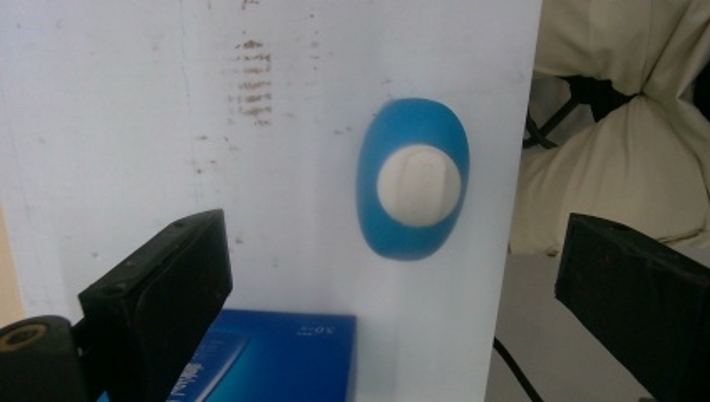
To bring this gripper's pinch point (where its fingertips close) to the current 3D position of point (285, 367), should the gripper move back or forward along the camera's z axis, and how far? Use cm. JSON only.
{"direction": "forward", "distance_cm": 17.5}

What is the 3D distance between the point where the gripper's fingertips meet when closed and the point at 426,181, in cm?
3.6

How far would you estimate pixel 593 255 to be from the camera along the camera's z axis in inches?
3.29

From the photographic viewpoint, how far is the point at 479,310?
1.202ft

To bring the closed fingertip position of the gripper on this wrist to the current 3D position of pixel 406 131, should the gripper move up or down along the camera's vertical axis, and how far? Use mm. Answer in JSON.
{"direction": "up", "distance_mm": 38}

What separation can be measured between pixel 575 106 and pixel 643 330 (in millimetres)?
851

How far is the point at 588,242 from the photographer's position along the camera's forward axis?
0.085 metres

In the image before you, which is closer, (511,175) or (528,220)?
(511,175)

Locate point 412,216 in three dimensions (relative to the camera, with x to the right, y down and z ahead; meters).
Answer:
(0.023, 0.006, 0.146)

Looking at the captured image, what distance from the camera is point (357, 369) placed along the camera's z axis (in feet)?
1.229

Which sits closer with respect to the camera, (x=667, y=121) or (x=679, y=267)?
(x=679, y=267)

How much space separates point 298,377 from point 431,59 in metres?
0.285

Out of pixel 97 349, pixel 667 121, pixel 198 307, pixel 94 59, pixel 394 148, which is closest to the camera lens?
pixel 97 349

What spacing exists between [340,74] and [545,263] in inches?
36.37

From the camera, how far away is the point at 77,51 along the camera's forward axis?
1.066 feet

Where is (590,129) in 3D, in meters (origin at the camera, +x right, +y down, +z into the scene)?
(0.307, -0.094, 0.471)

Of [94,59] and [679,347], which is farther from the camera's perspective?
[94,59]

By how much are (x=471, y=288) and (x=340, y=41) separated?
10.42 inches

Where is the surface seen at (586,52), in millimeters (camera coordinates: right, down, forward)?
(264, -171, 411)

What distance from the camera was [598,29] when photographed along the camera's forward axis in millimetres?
388

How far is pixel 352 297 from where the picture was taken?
1.199ft

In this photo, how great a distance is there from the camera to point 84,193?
353 millimetres

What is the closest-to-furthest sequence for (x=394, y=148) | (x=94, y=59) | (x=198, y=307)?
(x=198, y=307)
(x=394, y=148)
(x=94, y=59)

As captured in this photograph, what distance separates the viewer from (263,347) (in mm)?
315

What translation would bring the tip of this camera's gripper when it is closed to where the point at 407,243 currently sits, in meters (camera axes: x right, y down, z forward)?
(0.014, 0.011, 0.048)

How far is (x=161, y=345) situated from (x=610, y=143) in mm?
517

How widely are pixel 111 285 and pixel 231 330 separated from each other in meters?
0.306
